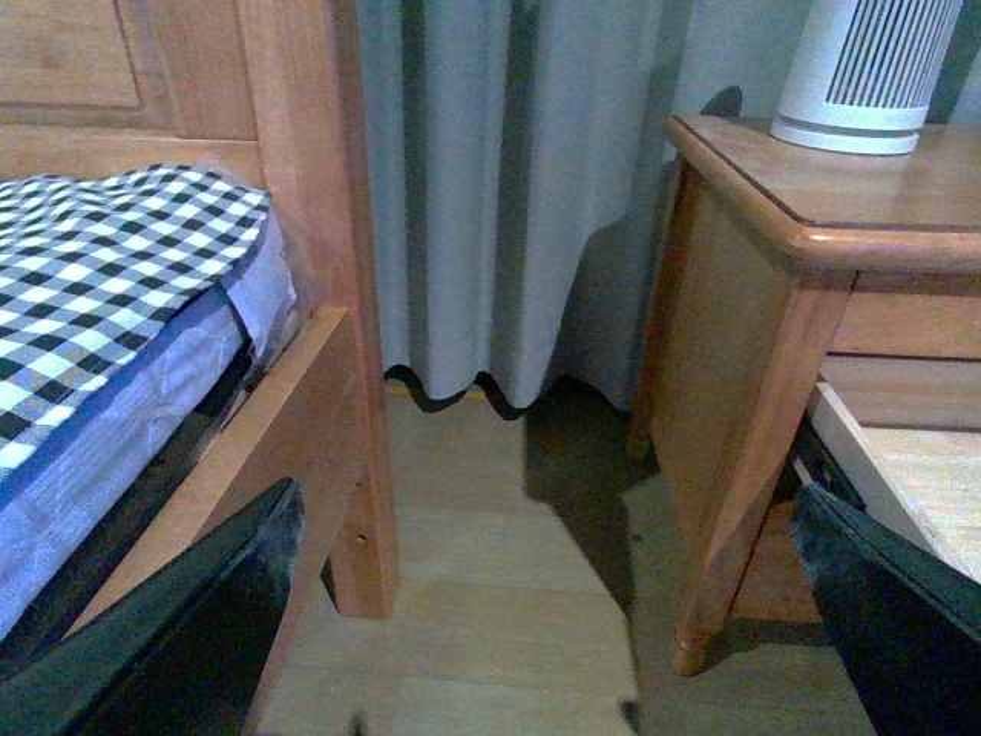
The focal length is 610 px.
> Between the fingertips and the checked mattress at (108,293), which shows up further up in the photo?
the checked mattress at (108,293)
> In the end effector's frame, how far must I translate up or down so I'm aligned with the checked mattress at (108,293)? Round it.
down by 4 cm
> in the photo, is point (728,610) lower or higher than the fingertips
lower
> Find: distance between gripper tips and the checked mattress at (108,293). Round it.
roughly 26 cm
